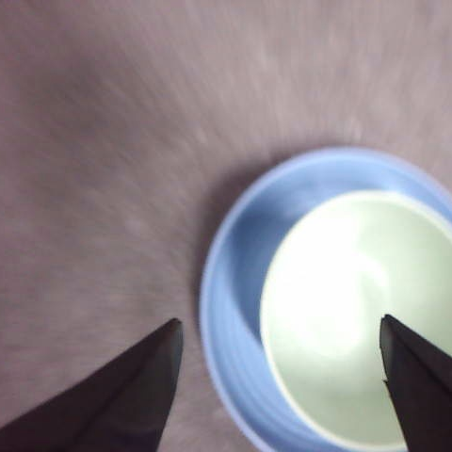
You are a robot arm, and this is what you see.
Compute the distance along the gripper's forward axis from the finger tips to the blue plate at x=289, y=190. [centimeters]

16.4 cm.

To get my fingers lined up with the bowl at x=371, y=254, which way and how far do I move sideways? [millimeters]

Right: 61 mm.

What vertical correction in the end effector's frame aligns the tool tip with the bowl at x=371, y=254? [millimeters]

Down: 53 mm.

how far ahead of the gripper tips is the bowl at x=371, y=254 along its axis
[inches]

6.7 in.

